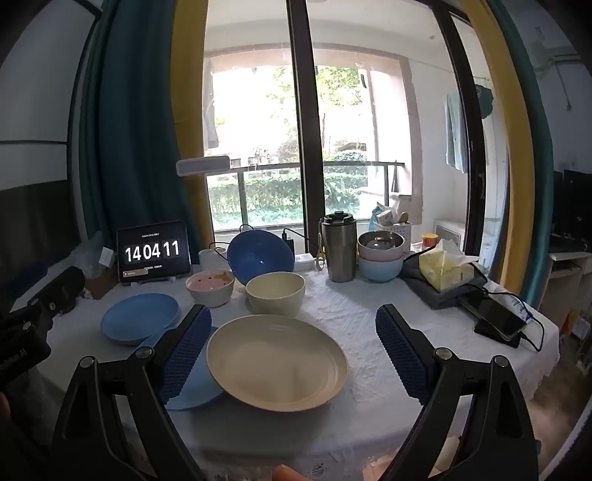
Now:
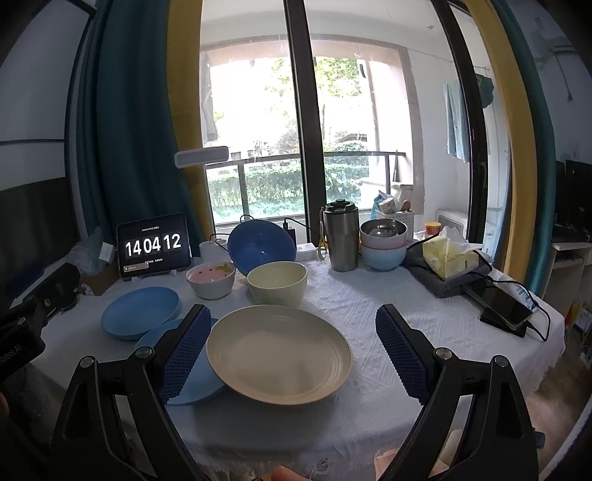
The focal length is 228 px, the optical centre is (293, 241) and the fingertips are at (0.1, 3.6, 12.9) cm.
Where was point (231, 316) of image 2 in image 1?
[230, 325]
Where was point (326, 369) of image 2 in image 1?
[322, 378]
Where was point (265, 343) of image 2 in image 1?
[263, 351]
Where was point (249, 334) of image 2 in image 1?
[247, 343]
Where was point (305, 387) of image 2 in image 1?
[301, 395]
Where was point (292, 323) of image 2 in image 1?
[290, 332]
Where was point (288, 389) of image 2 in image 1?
[284, 396]
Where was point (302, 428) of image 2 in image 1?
[297, 435]
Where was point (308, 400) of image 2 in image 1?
[304, 407]
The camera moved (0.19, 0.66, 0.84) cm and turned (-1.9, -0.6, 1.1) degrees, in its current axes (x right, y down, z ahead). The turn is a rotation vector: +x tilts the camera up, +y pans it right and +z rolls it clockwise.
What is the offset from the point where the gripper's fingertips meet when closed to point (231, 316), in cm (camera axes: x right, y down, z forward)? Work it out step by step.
Same point in image 1: (230, 325)
Lens distortion: small
Corrected for the turn = (230, 325) rotated by (1.9, 0.6, -1.1) degrees = (235, 317)
Shift in x = 235 - 231 = 4 px, too small to triangulate
Depth by eye ≈ 32.2 cm
Right of the camera ≈ -9.3 cm
Down from the camera ≈ 11.3 cm
From the fingertips = (right, down, depth) - fingertips = (-9.3, 11.3, 32.2) - (0.1, 3.6, 12.9) = (-9.4, 7.7, 19.3) cm
If I closed now, would that point be between the fingertips? no
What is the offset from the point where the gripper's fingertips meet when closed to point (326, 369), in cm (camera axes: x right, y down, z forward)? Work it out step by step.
Same point in image 1: (322, 378)
Lens distortion: too large to triangulate
Depth by eye ≈ 27.0 cm
Right of the camera ≈ 4.5 cm
Down from the camera ≈ 17.3 cm
From the fingertips = (right, down, depth) - fingertips = (4.5, 17.3, 27.0) - (0.1, 3.6, 12.9) = (4.4, 13.7, 14.1) cm
If I closed now, would that point be between the fingertips? no
